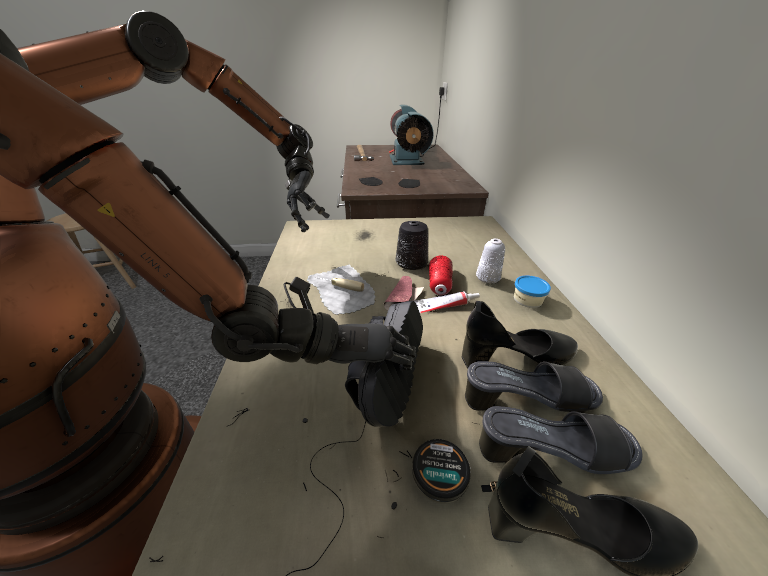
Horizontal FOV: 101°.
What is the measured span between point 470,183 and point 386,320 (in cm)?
100.0

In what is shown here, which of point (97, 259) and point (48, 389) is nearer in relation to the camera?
point (48, 389)

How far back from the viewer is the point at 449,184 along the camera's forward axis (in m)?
1.331

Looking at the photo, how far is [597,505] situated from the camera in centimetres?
38.9

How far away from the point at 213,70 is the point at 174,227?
55.0 cm

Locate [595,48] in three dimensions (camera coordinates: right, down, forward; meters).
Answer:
(0.449, -0.508, 0.674)

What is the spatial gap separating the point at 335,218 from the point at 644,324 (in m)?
2.022

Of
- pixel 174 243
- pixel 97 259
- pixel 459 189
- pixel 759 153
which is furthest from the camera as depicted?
pixel 97 259

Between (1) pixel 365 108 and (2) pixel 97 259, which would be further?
(2) pixel 97 259

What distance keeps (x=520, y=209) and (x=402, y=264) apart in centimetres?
45.8

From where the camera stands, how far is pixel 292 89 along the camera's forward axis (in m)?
1.857

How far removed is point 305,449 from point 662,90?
0.811 meters

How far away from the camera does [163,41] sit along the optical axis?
577mm

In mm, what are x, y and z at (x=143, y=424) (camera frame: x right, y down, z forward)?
(-536, 304, 708)

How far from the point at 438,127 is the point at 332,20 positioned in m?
0.805

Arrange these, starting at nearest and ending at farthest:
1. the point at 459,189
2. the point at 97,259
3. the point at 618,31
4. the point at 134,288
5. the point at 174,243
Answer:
the point at 174,243 < the point at 618,31 < the point at 459,189 < the point at 134,288 < the point at 97,259

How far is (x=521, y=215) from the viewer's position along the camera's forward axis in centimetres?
101.0

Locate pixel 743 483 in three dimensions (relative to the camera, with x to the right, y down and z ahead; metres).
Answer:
(0.494, 0.269, 0.436)

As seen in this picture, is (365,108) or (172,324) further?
(365,108)

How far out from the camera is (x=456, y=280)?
0.825 metres

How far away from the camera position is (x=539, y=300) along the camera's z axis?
0.719 m

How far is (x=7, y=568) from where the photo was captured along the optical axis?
56.2 centimetres

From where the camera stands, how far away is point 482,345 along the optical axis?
0.536m
